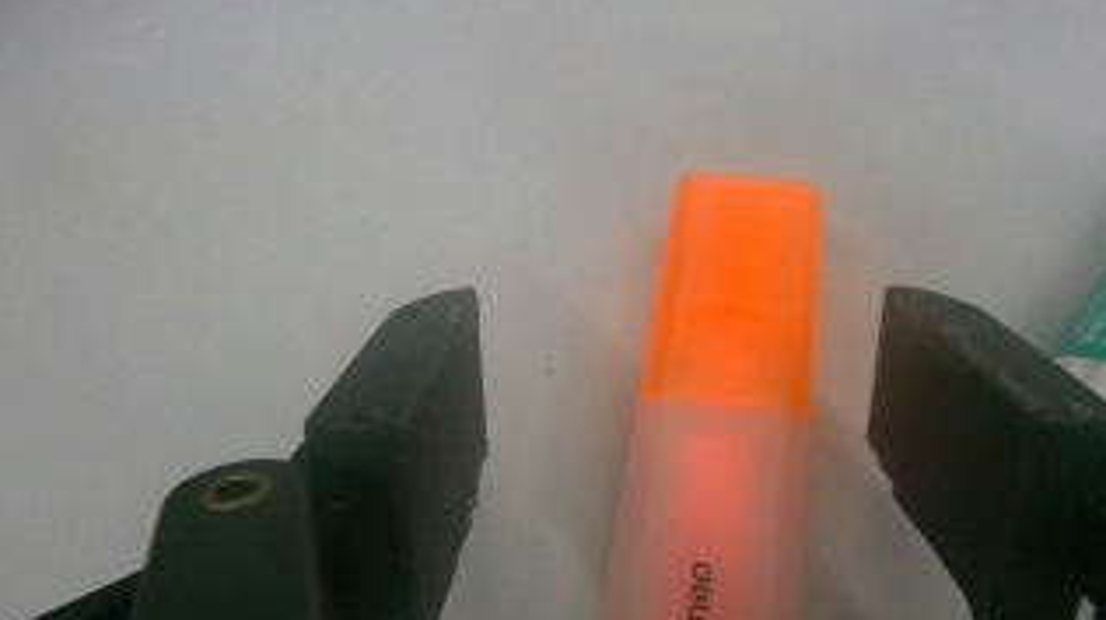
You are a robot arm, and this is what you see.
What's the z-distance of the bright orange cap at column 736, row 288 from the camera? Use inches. 4.4 inches.
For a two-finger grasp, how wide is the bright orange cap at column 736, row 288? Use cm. 2.3 centimeters.
